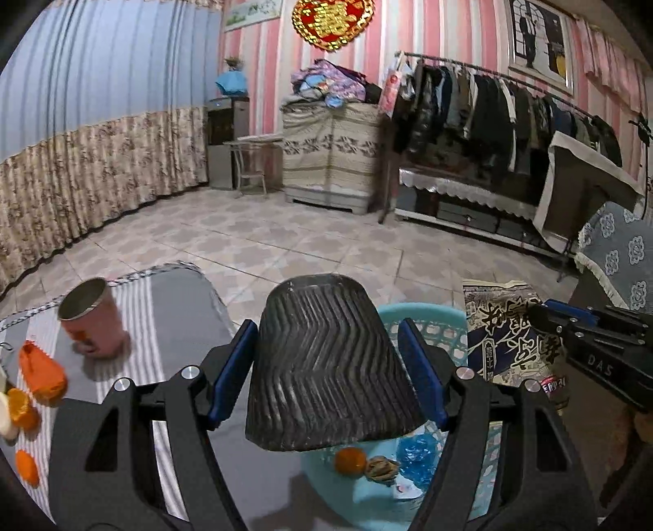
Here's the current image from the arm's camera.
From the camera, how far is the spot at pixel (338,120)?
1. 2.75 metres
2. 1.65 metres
2.
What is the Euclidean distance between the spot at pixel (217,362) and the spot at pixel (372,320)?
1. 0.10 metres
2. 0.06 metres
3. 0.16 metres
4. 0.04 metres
2.
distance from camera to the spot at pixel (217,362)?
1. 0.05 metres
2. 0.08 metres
2.
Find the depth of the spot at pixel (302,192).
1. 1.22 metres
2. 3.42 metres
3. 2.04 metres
3.
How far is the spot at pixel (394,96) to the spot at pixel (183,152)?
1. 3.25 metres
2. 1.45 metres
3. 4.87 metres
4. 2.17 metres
4.
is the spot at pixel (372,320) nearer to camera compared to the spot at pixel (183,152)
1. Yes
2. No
1.
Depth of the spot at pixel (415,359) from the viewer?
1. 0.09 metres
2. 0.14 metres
1.
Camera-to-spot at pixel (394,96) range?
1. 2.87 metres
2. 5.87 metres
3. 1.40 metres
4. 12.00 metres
3.
